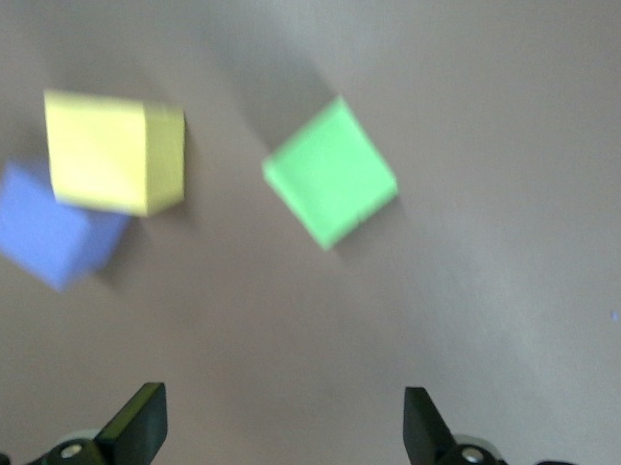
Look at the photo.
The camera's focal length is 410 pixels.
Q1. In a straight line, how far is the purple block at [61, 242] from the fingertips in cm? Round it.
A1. 20 cm

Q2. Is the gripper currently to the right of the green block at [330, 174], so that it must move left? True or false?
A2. False

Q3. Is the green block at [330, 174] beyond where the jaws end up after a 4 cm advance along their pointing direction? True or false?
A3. True

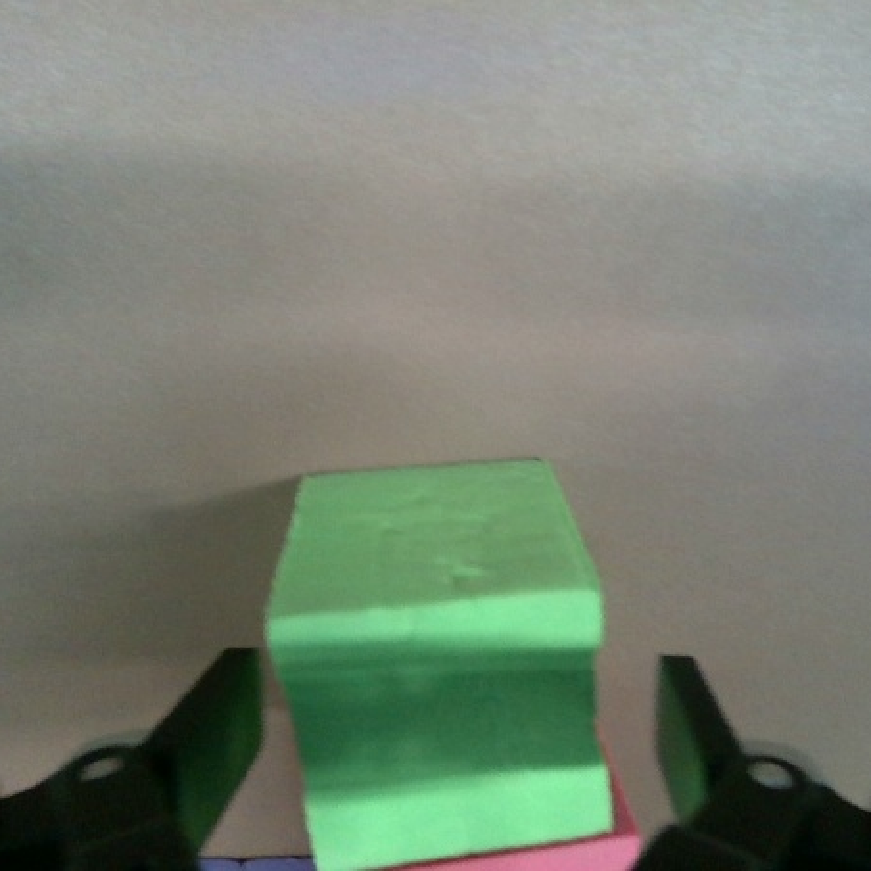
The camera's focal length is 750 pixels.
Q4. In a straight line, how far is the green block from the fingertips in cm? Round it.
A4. 5 cm

